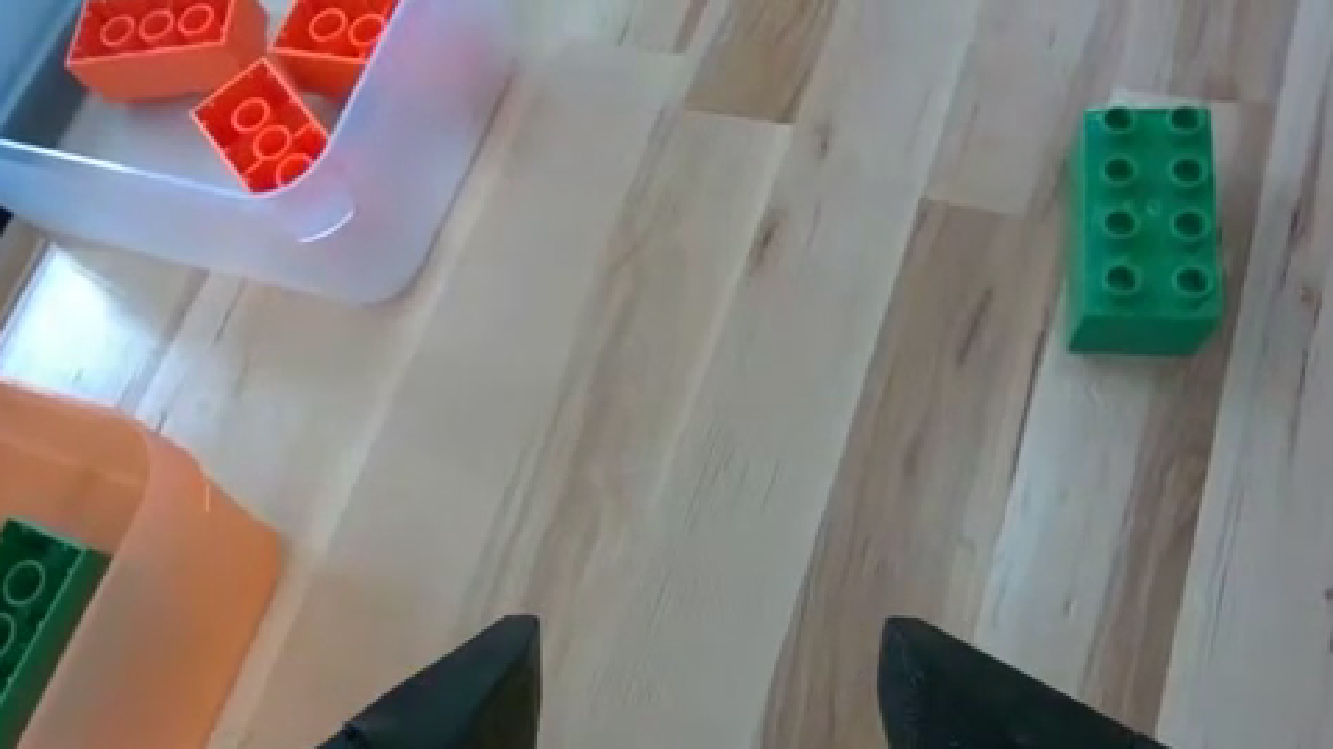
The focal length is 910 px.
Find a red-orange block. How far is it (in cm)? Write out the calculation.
Position in the image: (262, 126)
Edges: (226, 157), (301, 100)
Size in the image = sqrt((301 - 226)^2 + (157 - 100)^2) = 94 px
Actual size ≈ 3.1 cm
Distance from the camera = focal length * actual size / size in the image = 910 * 3.1 / 94 = 30.0 cm
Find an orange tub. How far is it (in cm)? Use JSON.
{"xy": [40, 458], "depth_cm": 28.9}
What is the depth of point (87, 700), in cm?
19.7
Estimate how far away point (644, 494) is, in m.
0.247
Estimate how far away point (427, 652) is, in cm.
24.4
